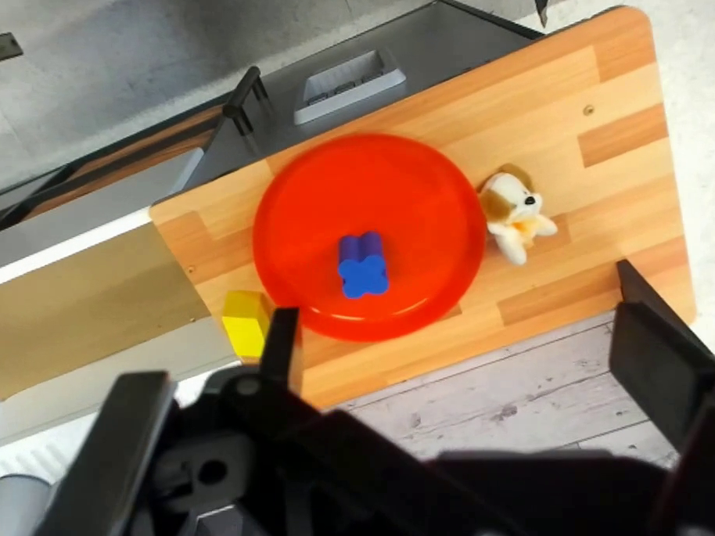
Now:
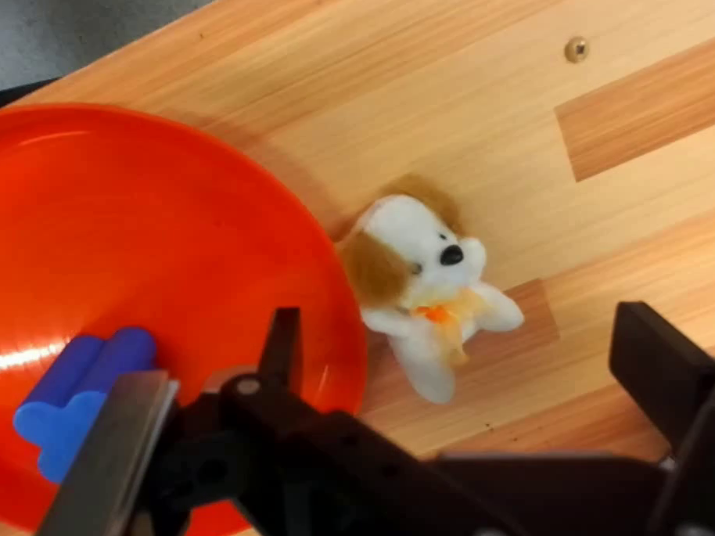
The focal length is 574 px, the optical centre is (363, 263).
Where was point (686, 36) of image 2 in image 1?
[637, 105]
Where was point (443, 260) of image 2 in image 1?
[526, 202]
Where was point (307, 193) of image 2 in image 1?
[461, 170]
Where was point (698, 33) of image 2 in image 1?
[642, 104]
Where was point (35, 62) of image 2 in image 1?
[175, 49]
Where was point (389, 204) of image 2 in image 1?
[501, 177]
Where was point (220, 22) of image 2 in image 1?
[434, 96]
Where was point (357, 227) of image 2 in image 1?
[487, 186]
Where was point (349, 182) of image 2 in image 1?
[481, 166]
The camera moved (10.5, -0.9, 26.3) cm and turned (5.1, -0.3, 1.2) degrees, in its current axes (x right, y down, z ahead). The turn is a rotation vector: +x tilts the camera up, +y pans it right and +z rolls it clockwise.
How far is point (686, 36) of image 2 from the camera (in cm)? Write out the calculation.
Match in image 1: (637, 105)
Lens distortion: small
Without the rotation = (637, 105) rotated by (-5.1, 0.3, -1.2) degrees = (632, 153)
Shift in y = 153 - 36 = 117 px
Pixels from centre = 153 - 263 = -110 px
Depth = (focal length * move down - pixels from centre * move ahead) / shift = (574 * (-0.9) - (-110) * 26.3) / 117 = (-516.6 - (-2893)) / 117 = 2376.4 / 117 = 20.3 cm
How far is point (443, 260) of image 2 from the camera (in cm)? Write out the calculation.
Match in image 1: (526, 202)
Lens distortion: small
Without the rotation = (526, 202) rotated by (-5.1, 0.3, -1.2) degrees = (528, 250)
Shift in x = 528 - 443 = 85 px
Pixels from centre = 528 - 363 = 165 px
Depth = (focal length * move right - pixels from centre * move ahead) / shift = (574 * 10.5 - 165 * 26.3) / 85 = (6027 - 4339.5) / 85 = 1687.5 / 85 = 19.9 cm
